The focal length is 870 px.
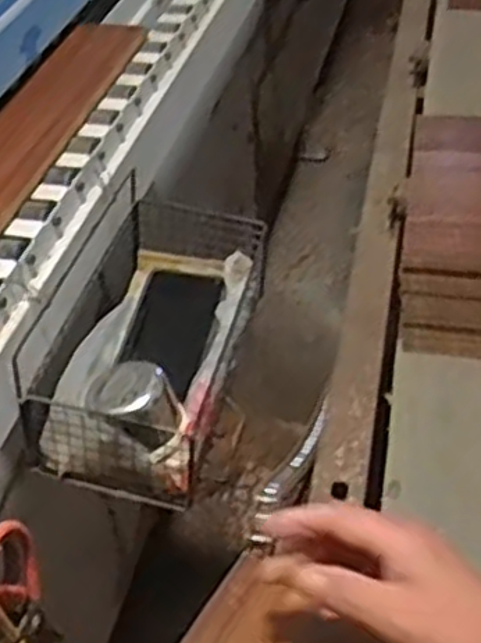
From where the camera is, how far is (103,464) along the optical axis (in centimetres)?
67.2

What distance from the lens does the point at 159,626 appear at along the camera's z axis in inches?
55.40

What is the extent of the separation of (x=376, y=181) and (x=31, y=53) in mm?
593

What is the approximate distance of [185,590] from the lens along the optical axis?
4.754ft

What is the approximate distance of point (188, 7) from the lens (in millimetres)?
1005

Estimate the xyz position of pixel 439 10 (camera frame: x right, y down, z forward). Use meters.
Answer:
(0.357, -0.557, 1.531)

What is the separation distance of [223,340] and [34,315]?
174 mm

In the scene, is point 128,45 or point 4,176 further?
point 128,45

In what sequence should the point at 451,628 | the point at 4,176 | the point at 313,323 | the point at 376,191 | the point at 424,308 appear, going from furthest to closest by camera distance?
1. the point at 313,323
2. the point at 376,191
3. the point at 424,308
4. the point at 4,176
5. the point at 451,628

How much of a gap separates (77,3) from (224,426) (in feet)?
3.090

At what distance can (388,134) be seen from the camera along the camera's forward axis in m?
1.374

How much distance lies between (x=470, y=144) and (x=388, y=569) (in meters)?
0.800

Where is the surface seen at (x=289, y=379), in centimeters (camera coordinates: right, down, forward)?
(11.3, 13.1, 202.1)

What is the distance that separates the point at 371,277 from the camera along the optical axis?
105.3 centimetres

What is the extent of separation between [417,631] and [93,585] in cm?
96.9

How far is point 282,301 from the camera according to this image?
6.644 feet

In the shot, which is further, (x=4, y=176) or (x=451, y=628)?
(x=4, y=176)

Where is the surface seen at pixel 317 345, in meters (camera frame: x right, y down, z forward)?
(0.174, 0.053, 1.979)

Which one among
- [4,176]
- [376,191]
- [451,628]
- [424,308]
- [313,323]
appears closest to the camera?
[451,628]

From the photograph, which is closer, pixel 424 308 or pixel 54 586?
pixel 424 308

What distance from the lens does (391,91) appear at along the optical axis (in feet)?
5.113

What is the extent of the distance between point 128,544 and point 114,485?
2.260 feet

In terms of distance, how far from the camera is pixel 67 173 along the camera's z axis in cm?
72.2
